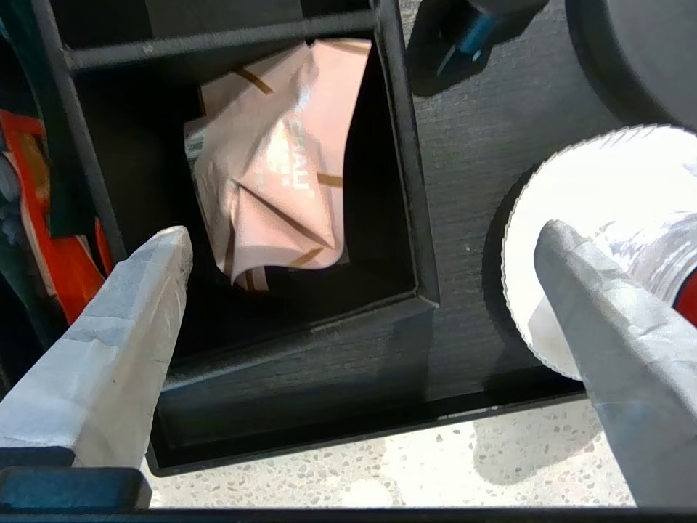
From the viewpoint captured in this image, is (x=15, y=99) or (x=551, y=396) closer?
(x=15, y=99)

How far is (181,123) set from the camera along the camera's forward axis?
15.6 cm

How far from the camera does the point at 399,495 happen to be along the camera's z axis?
0.232m

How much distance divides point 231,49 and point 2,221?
0.223 ft

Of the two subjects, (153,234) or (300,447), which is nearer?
(153,234)

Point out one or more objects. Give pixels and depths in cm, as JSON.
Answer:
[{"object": "sachet", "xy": [273, 175], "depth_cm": 12.4}]

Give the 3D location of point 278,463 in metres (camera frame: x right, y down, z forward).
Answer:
(-0.034, 0.097, 0.223)

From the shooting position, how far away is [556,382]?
221mm

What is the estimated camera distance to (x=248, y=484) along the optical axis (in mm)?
225

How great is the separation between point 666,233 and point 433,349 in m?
0.097

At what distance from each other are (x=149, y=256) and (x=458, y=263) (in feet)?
0.432

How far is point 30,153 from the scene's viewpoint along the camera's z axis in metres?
0.106

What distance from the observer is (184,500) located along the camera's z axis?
0.225m

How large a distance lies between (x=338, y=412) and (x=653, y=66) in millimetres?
187

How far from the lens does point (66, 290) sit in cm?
11.0

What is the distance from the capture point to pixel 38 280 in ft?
0.346

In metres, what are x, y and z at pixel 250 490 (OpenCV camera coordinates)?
(-0.048, 0.112, 0.226)

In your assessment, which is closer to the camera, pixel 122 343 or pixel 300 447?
pixel 122 343
